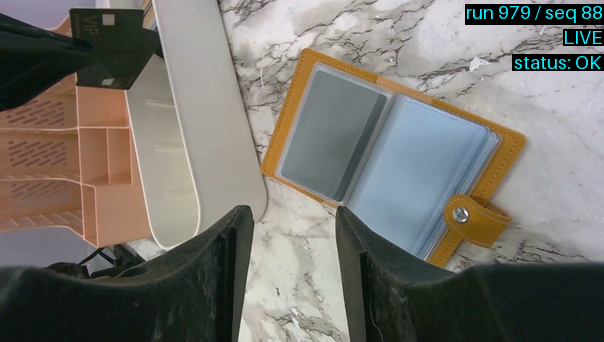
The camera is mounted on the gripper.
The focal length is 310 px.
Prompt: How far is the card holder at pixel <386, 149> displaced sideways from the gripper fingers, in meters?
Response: Right 0.06 m

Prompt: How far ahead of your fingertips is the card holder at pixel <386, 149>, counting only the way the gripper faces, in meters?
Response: 0.07 m

